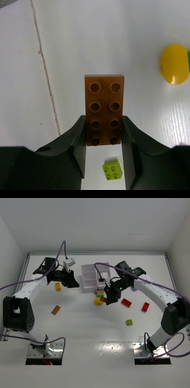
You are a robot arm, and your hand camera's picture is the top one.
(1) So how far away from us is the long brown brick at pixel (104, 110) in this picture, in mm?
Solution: Around 128 mm
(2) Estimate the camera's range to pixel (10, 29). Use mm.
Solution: Around 381 mm
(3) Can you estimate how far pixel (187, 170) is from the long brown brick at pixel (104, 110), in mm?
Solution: Around 95 mm
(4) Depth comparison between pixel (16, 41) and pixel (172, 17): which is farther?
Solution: Pixel (16, 41)
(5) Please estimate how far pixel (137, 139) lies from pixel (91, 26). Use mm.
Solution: Around 275 mm
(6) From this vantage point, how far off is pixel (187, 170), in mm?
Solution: Around 34 mm
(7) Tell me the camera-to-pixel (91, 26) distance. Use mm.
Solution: Around 307 mm
